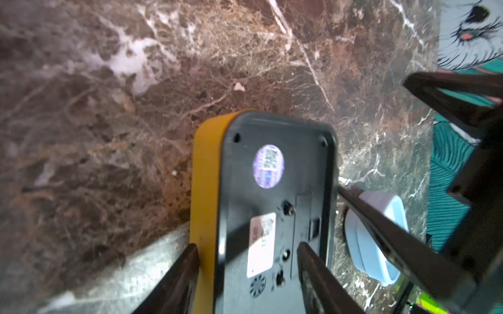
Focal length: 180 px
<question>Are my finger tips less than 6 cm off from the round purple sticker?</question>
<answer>Yes</answer>
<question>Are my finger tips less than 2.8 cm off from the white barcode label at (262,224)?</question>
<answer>Yes</answer>
